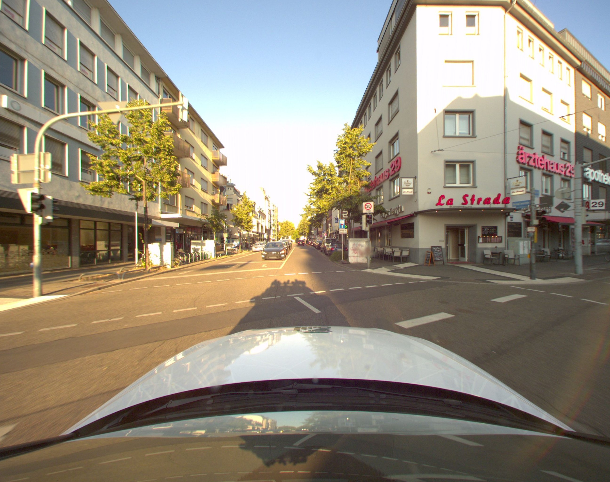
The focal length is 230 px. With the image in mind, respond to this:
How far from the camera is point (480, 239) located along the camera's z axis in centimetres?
1400

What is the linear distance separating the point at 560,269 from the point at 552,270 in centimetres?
63

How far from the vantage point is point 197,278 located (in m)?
9.59

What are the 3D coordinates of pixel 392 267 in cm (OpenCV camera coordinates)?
(440, 146, 1199)

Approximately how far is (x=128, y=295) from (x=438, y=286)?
9.61m

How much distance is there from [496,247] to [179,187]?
19267mm

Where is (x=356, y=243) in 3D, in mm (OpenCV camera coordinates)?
(3164, 224, 15352)

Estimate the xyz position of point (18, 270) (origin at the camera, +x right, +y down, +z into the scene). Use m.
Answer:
(-12.96, 1.38, 10.19)

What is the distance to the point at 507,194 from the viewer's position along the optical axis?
12.4 m

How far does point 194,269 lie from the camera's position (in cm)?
1339

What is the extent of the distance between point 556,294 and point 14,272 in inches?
784

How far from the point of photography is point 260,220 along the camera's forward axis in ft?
219

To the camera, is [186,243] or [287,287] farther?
[186,243]

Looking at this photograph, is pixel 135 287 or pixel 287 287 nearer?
pixel 287 287

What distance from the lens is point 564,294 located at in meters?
6.10

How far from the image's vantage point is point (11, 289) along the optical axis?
25.3 ft

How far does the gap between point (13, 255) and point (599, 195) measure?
43.9 m

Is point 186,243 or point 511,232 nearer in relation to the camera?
point 511,232

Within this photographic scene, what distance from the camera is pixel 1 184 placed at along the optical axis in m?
9.55

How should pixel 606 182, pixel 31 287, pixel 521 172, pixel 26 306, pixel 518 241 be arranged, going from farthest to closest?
pixel 606 182 > pixel 521 172 > pixel 518 241 > pixel 31 287 > pixel 26 306

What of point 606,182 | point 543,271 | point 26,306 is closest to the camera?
point 26,306

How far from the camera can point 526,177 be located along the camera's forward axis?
16.0 m

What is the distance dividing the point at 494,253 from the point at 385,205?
27.0ft
